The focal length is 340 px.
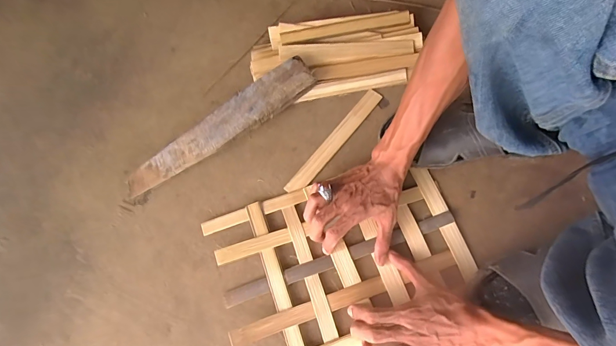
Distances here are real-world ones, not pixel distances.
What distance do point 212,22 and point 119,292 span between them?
472mm

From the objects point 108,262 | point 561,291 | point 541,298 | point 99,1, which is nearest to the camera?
point 561,291

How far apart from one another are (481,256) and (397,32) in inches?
15.30

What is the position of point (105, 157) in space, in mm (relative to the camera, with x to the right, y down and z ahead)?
(-315, -24, 533)

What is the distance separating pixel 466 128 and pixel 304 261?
0.973 feet

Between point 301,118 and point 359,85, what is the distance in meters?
0.114

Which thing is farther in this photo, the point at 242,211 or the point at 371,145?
the point at 371,145

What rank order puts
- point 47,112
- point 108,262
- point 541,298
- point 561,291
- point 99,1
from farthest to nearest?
point 99,1 → point 47,112 → point 108,262 → point 541,298 → point 561,291

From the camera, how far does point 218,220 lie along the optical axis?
0.489 m

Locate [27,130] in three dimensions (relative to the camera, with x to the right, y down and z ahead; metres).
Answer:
(-0.452, -0.069, 0.552)

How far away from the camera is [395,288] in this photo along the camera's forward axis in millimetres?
464

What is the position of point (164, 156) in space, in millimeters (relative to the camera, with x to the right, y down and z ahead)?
(-214, -25, 512)

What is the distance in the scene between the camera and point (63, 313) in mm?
452

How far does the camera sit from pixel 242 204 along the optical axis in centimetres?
50.3

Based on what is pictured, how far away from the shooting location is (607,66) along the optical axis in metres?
0.167

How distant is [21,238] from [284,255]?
377 mm

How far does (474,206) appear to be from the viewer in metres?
0.507

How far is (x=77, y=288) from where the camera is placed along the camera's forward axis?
1.521ft

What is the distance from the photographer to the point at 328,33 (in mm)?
583

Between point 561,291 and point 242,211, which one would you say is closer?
point 561,291

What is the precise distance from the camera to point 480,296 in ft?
1.481

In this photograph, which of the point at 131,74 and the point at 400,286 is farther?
the point at 131,74

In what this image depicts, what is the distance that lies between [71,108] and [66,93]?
3.4 centimetres
